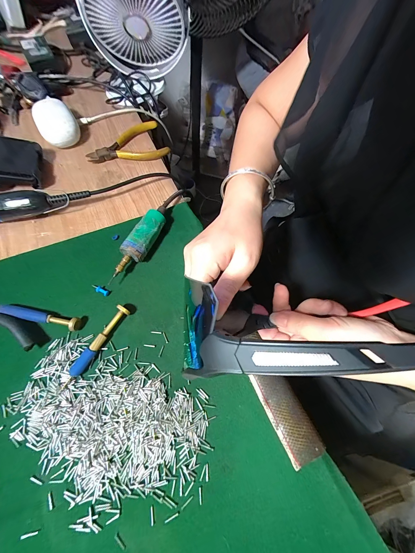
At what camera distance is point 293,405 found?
223mm

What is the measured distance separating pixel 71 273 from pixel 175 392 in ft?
0.61

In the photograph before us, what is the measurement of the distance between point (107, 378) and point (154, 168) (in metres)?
0.30

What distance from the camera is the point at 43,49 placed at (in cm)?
42.5

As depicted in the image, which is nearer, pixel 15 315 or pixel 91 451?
pixel 91 451

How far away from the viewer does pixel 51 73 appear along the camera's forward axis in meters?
0.41

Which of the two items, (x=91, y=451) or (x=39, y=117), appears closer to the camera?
(x=91, y=451)

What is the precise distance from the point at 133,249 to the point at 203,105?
1.17 meters

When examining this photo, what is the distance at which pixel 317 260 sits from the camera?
1.030 ft

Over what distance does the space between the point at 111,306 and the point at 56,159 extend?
0.27 meters

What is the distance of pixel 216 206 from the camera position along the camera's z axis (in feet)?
4.08

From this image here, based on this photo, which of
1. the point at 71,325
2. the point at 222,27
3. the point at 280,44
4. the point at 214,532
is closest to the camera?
the point at 214,532

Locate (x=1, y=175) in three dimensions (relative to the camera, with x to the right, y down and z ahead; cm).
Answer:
(-26.3, -12.9, 29.2)

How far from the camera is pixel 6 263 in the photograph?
0.907ft

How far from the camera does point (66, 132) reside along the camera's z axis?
0.34 metres

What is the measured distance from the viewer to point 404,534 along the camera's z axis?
582 millimetres

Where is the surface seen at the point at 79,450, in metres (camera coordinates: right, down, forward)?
(-0.113, 0.153, 0.202)

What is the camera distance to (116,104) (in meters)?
0.40

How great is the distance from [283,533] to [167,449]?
11.4 cm

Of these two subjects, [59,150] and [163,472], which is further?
[59,150]

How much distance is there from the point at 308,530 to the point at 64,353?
0.878 feet

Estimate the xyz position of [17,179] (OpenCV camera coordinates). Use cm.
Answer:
(-25.0, -12.8, 30.2)

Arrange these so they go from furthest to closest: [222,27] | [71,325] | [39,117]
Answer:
[222,27] → [39,117] → [71,325]
